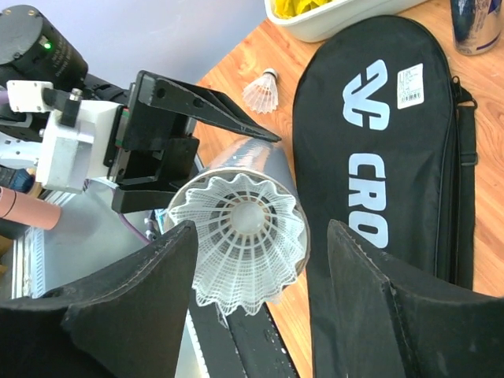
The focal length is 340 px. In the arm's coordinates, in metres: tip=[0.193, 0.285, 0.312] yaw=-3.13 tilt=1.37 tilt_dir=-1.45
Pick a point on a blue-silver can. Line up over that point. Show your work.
Blue-silver can: at (483, 23)
Going straight down, the gripper lands at: (272, 240)
Error right in the picture ≈ 0.169 m
Error up in the picture ≈ 0.295 m
Picture right, in the arm's axes = (cos(yaw), sin(yaw)) = (cos(-3.13), sin(-3.13)) = (-1.000, -0.012)
Picture up, in the arm's axes = (-sin(yaw), cos(yaw)) = (0.012, -1.000)
Move = error right * picture right + error up * picture up = 0.169 * (-1.000, -0.012) + 0.295 * (0.012, -1.000) = (-0.165, -0.297) m
Target = tip + move = (0.193, 0.285) + (-0.165, -0.297) = (0.028, -0.012) m
Length of the move = sqrt((-0.165)^2 + (-0.297)^2) = 0.340 m
Lined up already (within 0.02 m)? 0.340 >= 0.02, so no
